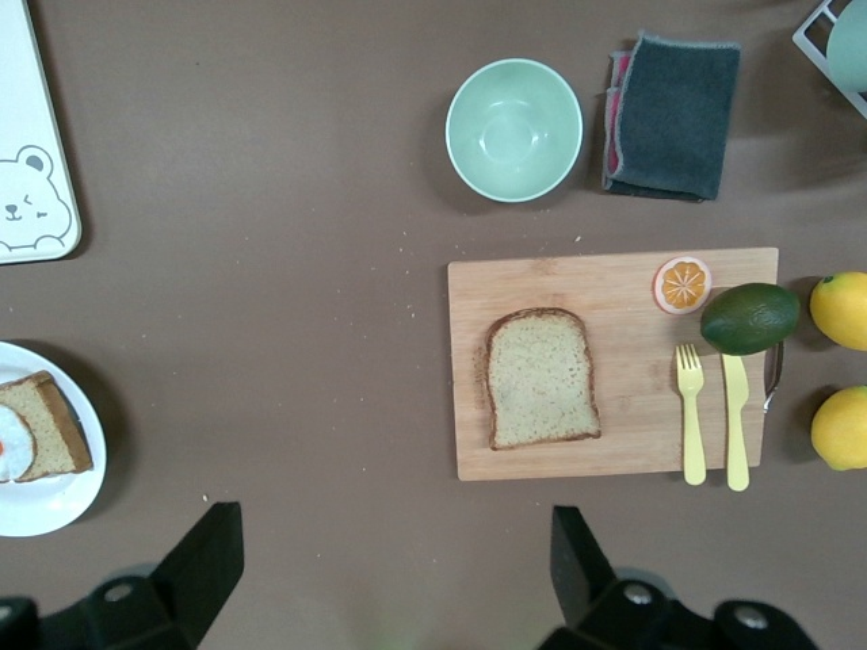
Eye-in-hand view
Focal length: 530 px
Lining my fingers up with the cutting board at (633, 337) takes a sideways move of 22 cm right.
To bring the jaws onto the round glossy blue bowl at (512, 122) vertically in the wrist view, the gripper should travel 21 cm up.
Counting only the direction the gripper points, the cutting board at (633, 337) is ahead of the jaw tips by 37 cm.
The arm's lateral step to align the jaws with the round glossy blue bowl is 9 cm right.
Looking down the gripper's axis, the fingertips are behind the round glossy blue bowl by 36 cm.
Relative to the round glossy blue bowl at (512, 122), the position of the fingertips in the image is lower.
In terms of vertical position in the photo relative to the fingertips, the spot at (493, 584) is further down.
